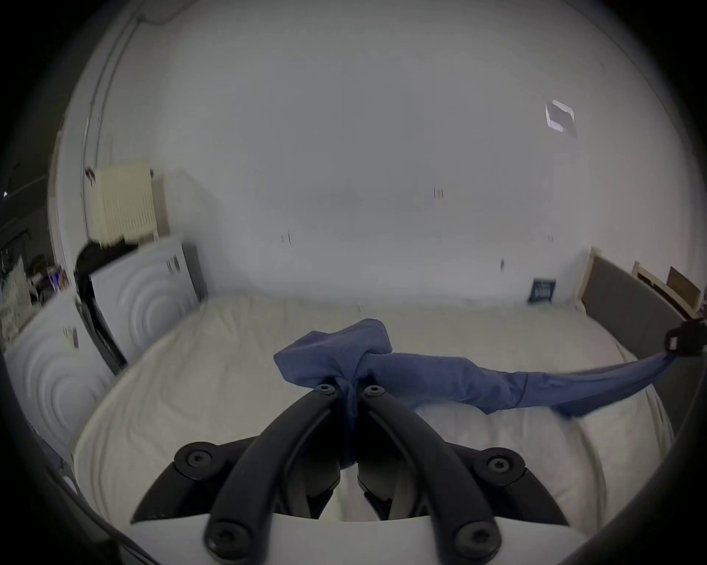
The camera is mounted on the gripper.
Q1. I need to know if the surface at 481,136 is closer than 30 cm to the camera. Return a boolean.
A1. false

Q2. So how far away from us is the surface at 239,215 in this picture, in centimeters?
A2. Maybe 88.1 cm.

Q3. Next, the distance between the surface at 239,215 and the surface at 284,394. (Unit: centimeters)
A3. Looks like 83.3 cm.

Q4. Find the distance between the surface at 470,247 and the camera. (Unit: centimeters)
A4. Somewhere near 78.8 cm.

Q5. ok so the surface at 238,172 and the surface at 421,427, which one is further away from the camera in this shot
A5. My answer is the surface at 238,172.

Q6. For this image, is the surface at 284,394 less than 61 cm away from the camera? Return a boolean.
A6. true

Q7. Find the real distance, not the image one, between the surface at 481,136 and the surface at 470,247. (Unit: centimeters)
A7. Just about 47.1 cm.

